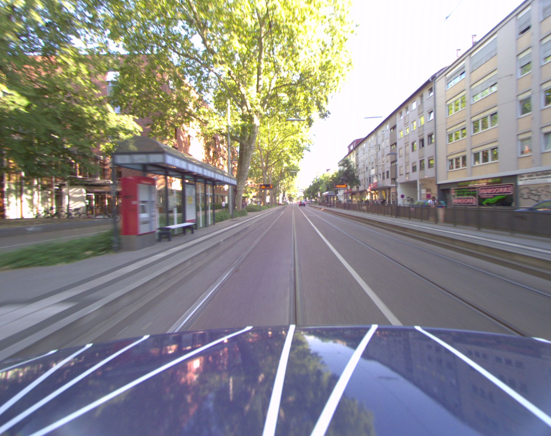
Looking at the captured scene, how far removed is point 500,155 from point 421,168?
12.2 metres

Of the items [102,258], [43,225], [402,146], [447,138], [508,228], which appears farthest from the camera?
[402,146]

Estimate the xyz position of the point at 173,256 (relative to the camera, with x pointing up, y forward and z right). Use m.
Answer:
(-0.96, 6.47, -2.54)

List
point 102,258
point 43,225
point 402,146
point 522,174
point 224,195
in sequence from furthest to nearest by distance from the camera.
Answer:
point 224,195
point 402,146
point 522,174
point 43,225
point 102,258

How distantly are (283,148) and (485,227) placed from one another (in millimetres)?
36854

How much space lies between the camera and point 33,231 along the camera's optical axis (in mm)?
12578

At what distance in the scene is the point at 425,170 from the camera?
92.6ft

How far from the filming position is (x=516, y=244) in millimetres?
6547

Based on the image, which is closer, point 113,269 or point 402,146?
point 113,269

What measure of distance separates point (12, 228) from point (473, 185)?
104ft

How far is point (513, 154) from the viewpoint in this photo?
1617 centimetres

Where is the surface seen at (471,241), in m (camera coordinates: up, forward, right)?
(-0.73, 7.15, 6.11)

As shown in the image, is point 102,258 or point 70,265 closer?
point 70,265

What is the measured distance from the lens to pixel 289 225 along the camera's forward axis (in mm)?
16581

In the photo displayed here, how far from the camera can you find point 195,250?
7.18m

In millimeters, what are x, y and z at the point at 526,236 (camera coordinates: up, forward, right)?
(-584, 7014, 7808)

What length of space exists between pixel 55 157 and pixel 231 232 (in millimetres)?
11615

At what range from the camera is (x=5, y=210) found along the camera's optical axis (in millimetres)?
22133

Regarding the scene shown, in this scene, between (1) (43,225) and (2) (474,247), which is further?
(1) (43,225)

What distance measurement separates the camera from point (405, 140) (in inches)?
1299

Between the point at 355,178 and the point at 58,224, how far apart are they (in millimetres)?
46874

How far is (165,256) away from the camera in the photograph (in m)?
6.48

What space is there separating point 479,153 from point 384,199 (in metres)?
24.4
